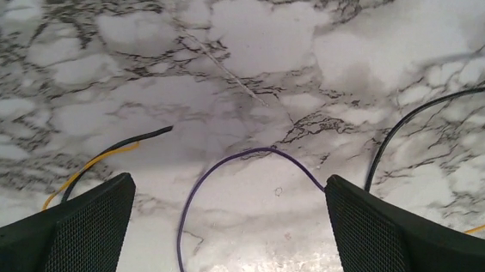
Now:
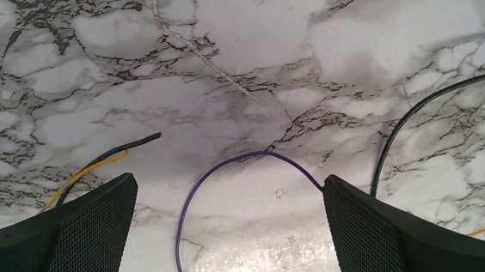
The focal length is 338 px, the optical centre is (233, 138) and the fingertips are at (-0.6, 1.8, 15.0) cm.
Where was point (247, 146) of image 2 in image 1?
[251, 144]
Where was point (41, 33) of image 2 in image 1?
[66, 27]
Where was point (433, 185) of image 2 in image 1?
[421, 192]
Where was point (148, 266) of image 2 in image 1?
[149, 256]
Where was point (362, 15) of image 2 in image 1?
[361, 30]
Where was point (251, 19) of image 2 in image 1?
[261, 27]
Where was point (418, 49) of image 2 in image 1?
[411, 65]
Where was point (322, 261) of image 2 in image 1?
[315, 259]
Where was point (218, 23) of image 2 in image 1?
[231, 29]
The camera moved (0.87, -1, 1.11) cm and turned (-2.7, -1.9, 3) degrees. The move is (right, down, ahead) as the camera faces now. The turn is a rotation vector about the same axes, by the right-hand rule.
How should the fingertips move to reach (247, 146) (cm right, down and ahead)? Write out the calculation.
In image 1: (251, 144)
Lens distortion: small
With the camera's turn undone = (251, 144) rotated by (2.7, 1.9, -3) degrees = (262, 127)
Disparity in y = 127 - 146 = -19 px
Pixels from centre = 127 - 138 = -11 px
Depth = (focal length · move down - pixels from centre · move ahead) / disparity = (338 · (-1) - (-11) · 1.11) / (-19) = (-338 - (-12.21)) / (-19) = -325.79 / (-19) = 17.1 cm
Right of the camera = (x - centre x) · depth / focal length = (247 - 233) · 17.1 / 338 = 0.7 cm
Down from the camera = (y - centre y) · depth / focal length = (146 - 138) · 17.1 / 338 = 0.4 cm
From the fingertips = (right, down, depth) - fingertips = (0.7, 0.4, 17.1) - (-0.6, 1.8, 15.0) = (1.3, -1.4, 2.1) cm
Would the fingertips close on that exact spot? no
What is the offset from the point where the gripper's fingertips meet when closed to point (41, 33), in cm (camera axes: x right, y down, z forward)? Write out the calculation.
In image 1: (66, 27)
Lens distortion: small
With the camera's turn undone = (66, 27) rotated by (2.7, 1.9, -3) degrees = (71, 20)
Disparity in x = 71 - 41 = 30 px
Pixels from centre = 71 - 233 = -162 px
Depth = (focal length · move right - pixels from centre · move ahead) / disparity = (338 · 0.87 - (-162) · 1.11) / 30 = (294.06 - (-179.82)) / 30 = 473.88 / 30 = 15.8 cm
Right of the camera ≈ -9.1 cm
Down from the camera ≈ -5.0 cm
From the fingertips = (right, down, depth) - fingertips = (-9.1, -5.0, 15.8) - (-0.6, 1.8, 15.0) = (-8.5, -6.8, 0.8) cm
Would the fingertips close on that exact spot? no
